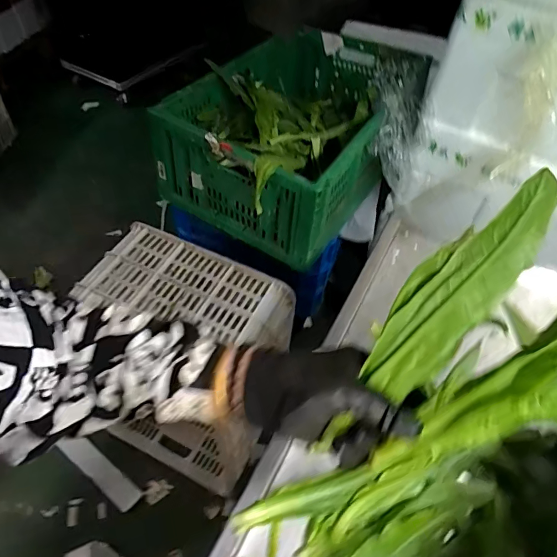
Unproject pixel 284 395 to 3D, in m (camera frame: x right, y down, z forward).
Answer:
(0.005, 0.088, 0.332)

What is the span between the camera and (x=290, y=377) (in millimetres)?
334

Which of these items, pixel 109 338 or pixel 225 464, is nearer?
pixel 109 338

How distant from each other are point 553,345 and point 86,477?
4.046 feet

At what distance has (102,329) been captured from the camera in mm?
361

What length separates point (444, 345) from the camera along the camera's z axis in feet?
1.04

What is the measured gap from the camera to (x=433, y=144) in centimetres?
88.4

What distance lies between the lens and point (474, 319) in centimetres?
31.0

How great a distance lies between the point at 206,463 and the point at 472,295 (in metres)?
1.12

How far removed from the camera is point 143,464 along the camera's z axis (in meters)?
1.22

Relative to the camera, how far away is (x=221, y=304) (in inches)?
34.63

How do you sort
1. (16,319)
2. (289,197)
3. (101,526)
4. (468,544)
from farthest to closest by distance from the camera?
(101,526) > (289,197) > (468,544) > (16,319)

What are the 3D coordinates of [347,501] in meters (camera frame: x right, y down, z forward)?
(0.069, 0.224, 0.445)

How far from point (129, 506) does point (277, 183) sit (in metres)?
0.94

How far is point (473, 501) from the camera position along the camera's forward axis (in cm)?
44.5

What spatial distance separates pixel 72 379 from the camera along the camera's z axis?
13.48 inches

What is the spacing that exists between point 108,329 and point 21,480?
1.09 m

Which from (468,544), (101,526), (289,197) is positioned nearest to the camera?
(468,544)

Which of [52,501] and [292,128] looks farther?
[52,501]

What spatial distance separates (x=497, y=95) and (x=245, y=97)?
0.55 meters

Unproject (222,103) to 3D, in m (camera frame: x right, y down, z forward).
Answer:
(-0.128, -0.397, 1.006)

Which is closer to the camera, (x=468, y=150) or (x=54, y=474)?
(x=468, y=150)

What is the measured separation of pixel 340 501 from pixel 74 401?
0.898 feet
